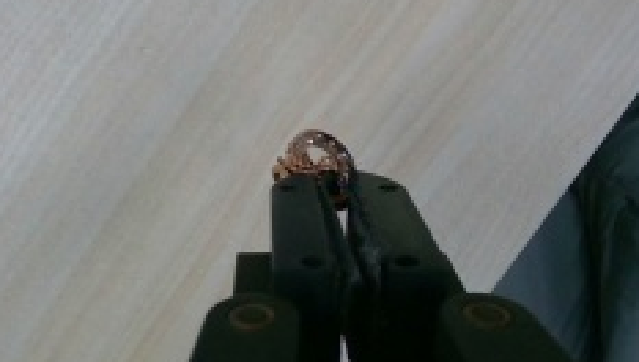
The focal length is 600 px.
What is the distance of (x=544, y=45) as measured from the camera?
0.182 metres

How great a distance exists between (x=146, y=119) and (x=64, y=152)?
0.083 feet

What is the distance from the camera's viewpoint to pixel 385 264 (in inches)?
3.19

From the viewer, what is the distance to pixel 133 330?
17.6cm

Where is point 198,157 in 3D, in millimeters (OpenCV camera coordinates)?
(-35, -7, 171)

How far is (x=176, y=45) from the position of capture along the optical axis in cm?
16.6

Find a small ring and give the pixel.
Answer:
(316, 152)

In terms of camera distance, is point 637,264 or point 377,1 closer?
point 377,1

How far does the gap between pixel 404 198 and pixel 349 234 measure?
12 millimetres

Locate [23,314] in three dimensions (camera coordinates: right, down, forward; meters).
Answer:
(-0.087, 0.039, 0.170)

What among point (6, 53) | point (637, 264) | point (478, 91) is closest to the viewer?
point (6, 53)

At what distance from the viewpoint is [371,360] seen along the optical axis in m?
0.081

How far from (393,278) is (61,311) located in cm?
12.9

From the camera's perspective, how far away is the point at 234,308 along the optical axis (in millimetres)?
74

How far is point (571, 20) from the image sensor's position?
0.182 meters

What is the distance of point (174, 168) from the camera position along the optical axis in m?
0.171

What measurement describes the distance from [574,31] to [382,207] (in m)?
0.116

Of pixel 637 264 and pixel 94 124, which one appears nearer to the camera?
pixel 94 124
